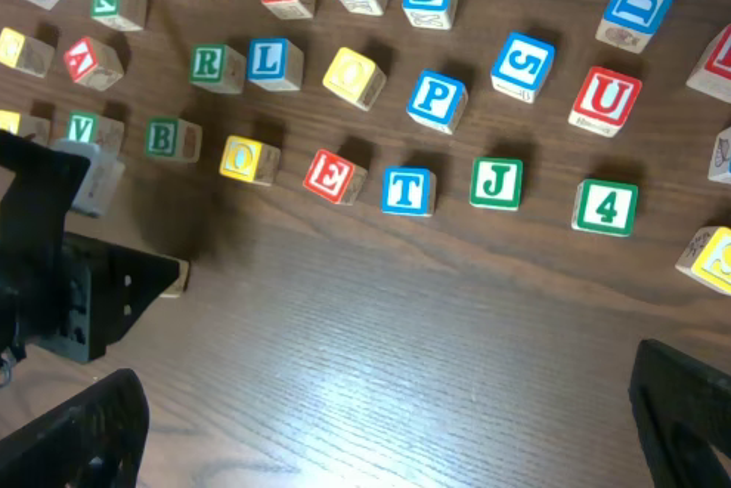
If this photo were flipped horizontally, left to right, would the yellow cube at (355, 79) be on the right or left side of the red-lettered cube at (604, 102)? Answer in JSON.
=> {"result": "right"}
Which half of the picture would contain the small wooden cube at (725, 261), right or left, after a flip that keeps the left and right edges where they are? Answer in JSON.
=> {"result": "right"}
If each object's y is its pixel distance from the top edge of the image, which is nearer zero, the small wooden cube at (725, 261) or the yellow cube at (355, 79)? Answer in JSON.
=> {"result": "the yellow cube"}
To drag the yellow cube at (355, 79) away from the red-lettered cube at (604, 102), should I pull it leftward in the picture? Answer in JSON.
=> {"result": "yes"}
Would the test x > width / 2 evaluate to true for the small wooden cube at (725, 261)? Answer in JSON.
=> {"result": "yes"}
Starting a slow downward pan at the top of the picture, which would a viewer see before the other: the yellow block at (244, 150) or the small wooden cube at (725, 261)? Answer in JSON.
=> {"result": "the yellow block"}
